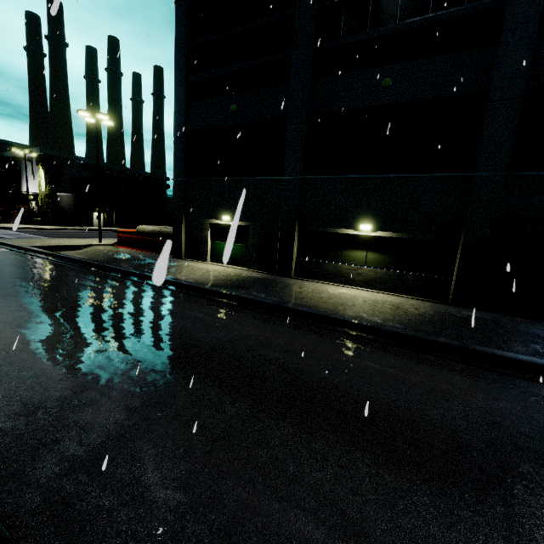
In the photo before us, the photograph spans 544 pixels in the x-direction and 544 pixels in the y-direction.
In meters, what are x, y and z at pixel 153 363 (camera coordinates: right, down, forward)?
(-2.29, 1.76, 5.25)

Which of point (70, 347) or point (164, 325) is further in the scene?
point (164, 325)

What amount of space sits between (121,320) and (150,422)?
14.2ft

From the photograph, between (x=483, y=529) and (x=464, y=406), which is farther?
(x=464, y=406)

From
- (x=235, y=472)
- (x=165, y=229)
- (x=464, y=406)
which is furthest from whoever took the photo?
(x=165, y=229)

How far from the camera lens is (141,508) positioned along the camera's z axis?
2.63 metres

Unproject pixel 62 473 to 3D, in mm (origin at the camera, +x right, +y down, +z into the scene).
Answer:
(-2258, 2167, 2932)

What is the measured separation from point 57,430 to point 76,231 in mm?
41454

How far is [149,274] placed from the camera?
1191 centimetres

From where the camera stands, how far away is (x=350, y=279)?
13055 mm

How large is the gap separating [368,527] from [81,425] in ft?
11.9

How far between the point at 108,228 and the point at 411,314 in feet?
162

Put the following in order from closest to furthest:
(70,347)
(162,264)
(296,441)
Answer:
(162,264) < (296,441) < (70,347)

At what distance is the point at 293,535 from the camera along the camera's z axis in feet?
8.20

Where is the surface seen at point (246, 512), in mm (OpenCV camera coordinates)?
(-254, 2362, 2666)

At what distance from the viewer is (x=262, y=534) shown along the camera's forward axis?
2494 millimetres

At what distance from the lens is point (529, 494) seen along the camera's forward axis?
3.09 metres

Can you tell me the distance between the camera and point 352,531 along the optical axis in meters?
2.57

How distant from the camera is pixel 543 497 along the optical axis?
3.06m

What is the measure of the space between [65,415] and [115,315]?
163 inches

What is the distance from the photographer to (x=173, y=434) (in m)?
3.56

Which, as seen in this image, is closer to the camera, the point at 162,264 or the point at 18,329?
the point at 162,264

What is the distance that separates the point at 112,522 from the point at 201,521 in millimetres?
808
